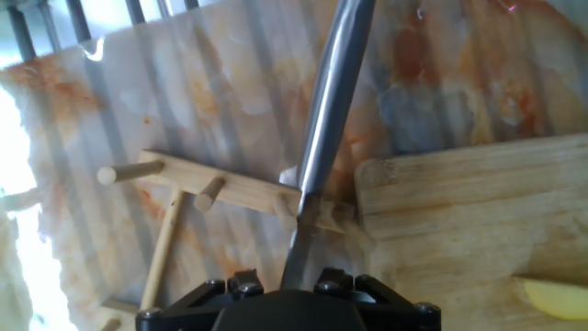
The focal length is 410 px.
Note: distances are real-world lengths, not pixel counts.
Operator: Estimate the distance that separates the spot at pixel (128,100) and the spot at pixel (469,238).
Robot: It's about 27 cm.
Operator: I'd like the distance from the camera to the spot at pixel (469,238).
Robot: Somewhere near 31 cm.
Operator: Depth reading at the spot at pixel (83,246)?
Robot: 30 cm from the camera.
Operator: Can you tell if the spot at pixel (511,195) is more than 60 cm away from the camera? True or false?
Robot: false
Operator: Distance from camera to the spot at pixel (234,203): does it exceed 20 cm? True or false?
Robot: true
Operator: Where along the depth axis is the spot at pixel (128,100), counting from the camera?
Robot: It's roughly 30 cm from the lens.
